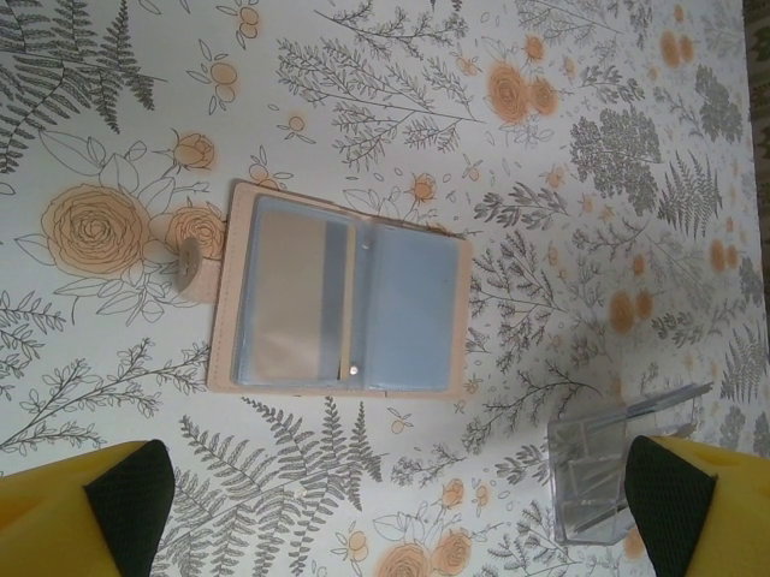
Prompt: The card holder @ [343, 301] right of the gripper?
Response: No

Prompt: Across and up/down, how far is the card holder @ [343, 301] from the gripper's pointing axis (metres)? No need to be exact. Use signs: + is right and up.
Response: -0.03, -0.05

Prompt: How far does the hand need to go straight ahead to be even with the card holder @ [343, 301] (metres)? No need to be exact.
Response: 0.16

